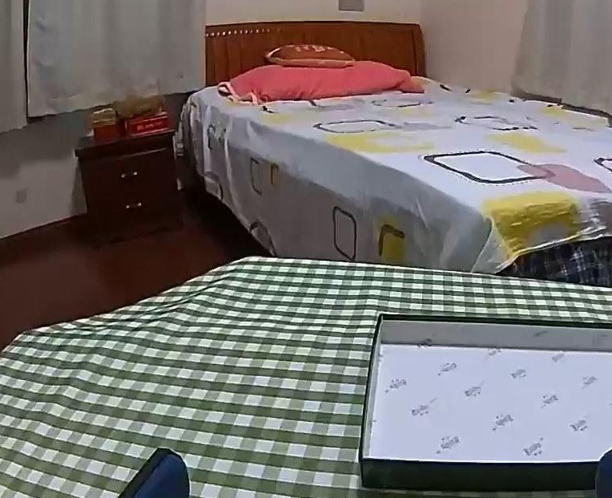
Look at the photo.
Query: Which one is closer up, the point at x=548, y=364 or the point at x=72, y=50?
Result: The point at x=548, y=364
Query: Which is nearer to the camera, would you say: the point at x=328, y=14 or the point at x=156, y=477?
Result: The point at x=156, y=477
Query: How far does the point at x=156, y=477 sit from the point at x=548, y=364, in m?
Result: Approximately 0.47 metres
